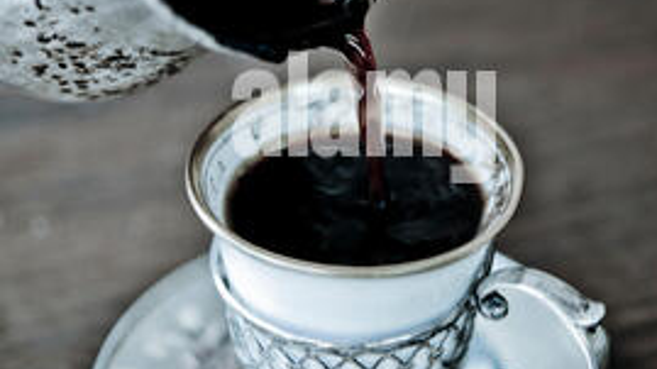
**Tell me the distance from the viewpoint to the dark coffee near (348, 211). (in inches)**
around 16.5 inches

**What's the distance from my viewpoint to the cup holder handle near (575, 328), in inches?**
around 15.0 inches

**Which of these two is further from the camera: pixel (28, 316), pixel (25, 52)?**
pixel (28, 316)

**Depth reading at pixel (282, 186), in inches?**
around 16.6 inches

